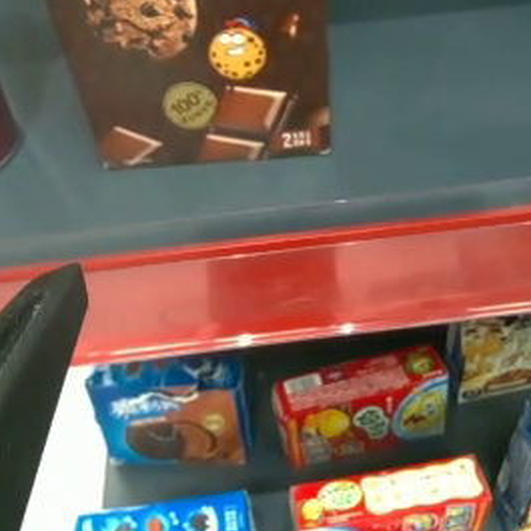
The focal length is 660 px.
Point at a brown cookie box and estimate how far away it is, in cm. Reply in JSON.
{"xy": [191, 103], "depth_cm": 23.0}
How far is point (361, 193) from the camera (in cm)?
23.8
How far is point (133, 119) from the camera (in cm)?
23.3
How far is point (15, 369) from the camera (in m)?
0.10
